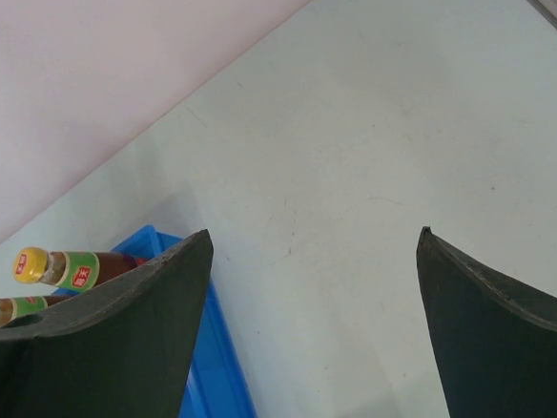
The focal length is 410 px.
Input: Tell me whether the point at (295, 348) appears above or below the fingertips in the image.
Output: Below.
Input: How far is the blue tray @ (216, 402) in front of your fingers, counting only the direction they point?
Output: About 1.6 cm.
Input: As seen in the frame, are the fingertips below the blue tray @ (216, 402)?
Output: No.
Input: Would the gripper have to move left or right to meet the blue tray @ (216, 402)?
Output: Left.
